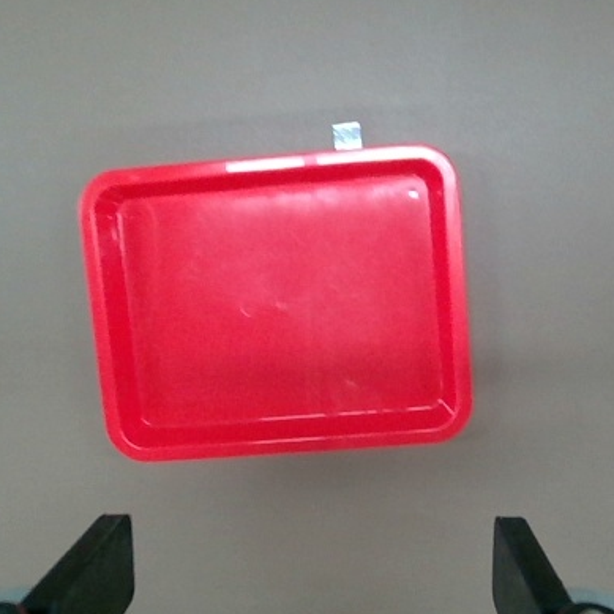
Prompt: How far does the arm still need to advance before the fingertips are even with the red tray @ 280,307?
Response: 40.8 centimeters

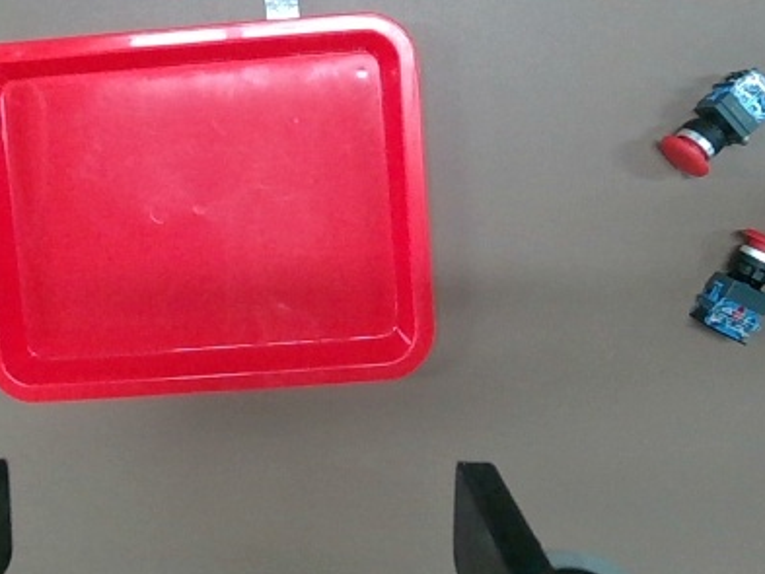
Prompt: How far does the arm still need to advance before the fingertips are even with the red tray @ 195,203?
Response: 41.0 centimeters

